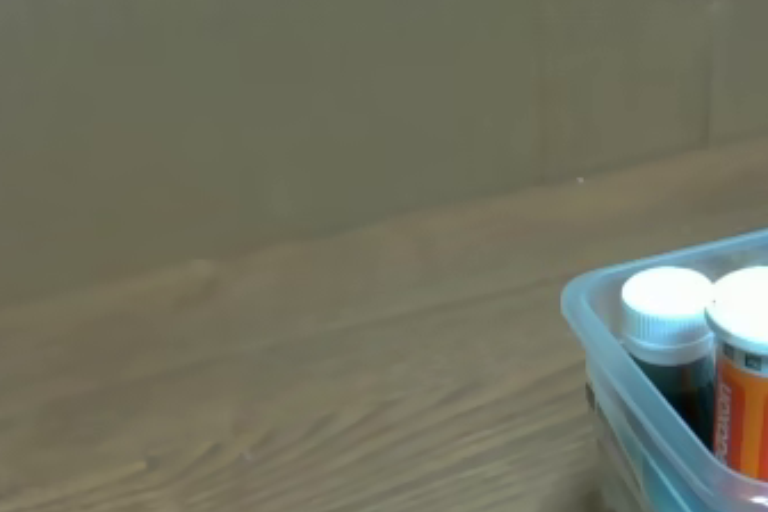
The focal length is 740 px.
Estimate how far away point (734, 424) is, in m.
0.197
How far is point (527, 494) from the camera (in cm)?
32.9
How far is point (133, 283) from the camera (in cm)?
59.4
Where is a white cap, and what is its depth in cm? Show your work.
Pixel: (666, 292)
Edges: (667, 267), (667, 365)
Size in pixels = 365 − 267 = 98 px
Actual size ≈ 3.3 cm
Distance = focal length × actual size ÷ size in pixels = 740 × 3.3 ÷ 98 = 24.9 cm
